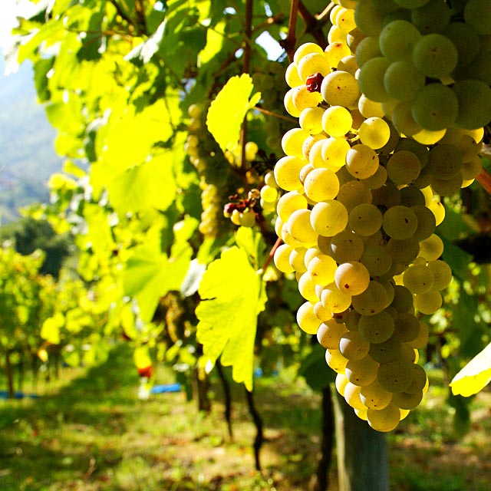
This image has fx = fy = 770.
the green grape at 435,107 distance to camera: 23 centimeters.
